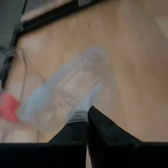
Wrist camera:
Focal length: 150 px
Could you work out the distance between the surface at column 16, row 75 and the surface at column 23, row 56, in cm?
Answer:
8.4
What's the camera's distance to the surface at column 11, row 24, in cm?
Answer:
266.6
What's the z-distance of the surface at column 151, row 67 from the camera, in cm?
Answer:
33.2
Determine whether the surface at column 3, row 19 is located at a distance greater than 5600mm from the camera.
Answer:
No
